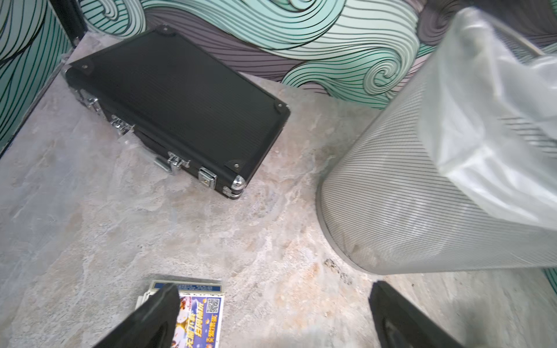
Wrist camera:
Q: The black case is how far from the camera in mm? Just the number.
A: 308
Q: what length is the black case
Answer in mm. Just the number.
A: 298
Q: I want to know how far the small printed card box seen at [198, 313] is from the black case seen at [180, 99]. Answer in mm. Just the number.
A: 285
